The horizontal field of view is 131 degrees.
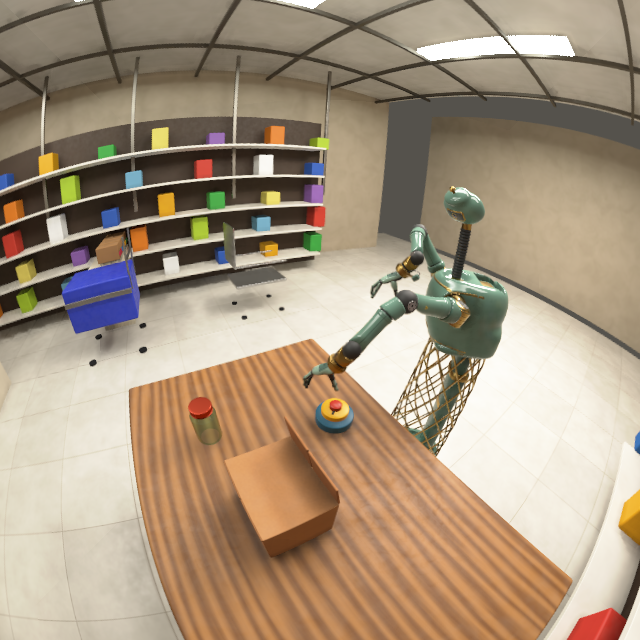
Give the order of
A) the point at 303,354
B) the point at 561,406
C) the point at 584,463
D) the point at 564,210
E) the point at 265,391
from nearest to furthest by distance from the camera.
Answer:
the point at 265,391 → the point at 303,354 → the point at 584,463 → the point at 561,406 → the point at 564,210

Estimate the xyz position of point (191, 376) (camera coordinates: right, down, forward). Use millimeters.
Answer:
(-534, 235, 1067)

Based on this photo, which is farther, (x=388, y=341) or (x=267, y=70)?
(x=267, y=70)

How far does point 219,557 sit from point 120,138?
427.7 cm

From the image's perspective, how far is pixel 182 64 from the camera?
247.0cm

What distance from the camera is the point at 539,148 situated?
370.9 centimetres

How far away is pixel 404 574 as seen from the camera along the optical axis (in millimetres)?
465

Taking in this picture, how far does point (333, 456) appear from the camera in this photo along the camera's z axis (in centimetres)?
79.9

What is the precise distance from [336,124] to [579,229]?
518.0cm

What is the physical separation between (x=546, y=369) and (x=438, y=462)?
286.5cm

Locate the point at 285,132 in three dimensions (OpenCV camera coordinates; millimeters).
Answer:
(-532, -2894, 3640)

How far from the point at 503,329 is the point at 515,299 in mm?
1542

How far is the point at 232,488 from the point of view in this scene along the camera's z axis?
672mm

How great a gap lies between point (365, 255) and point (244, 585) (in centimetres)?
570.7

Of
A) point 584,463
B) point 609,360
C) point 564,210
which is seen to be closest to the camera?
point 584,463

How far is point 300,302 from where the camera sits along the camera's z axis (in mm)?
3607

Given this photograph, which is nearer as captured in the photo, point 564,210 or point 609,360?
point 609,360

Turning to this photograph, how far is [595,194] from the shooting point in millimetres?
3035

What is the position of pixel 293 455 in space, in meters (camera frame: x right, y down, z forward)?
(-0.063, 0.320, 0.607)

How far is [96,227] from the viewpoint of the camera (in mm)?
2833

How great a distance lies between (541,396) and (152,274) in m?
5.042

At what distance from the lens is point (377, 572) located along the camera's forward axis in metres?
0.477
